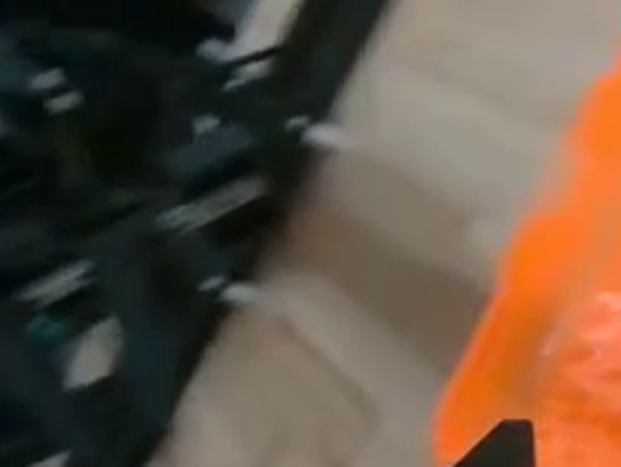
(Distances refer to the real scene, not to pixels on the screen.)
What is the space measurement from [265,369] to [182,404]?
9.0cm

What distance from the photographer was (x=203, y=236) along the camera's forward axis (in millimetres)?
394

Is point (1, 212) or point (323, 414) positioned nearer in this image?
point (1, 212)

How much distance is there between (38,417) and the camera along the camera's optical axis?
33.8 centimetres

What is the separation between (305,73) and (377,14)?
5.7 centimetres

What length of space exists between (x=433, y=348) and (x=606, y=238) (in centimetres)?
11.6

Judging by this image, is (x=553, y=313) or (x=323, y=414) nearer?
(x=553, y=313)

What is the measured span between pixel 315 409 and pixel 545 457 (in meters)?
0.172

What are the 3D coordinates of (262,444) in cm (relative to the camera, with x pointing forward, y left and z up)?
(47.8, 2.4, -11.4)

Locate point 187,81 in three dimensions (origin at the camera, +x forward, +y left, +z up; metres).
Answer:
(0.559, 0.069, 0.090)

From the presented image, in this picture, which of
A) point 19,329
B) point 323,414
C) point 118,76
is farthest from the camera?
point 118,76

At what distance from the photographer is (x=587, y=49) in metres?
0.377

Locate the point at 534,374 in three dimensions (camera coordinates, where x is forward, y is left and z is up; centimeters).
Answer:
(30.3, -8.1, -5.1)

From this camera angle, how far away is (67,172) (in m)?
0.368

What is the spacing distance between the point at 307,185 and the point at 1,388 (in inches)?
9.39

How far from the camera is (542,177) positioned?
0.370m

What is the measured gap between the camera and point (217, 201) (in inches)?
15.20

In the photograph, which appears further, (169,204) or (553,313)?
(169,204)

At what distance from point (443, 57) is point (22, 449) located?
33.1 cm

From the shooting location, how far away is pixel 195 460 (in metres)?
0.529

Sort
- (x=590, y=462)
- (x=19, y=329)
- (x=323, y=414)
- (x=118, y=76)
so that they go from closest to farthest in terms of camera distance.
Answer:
(x=590, y=462)
(x=19, y=329)
(x=323, y=414)
(x=118, y=76)

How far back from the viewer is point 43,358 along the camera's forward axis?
0.355m

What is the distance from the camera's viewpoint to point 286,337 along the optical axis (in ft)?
1.629
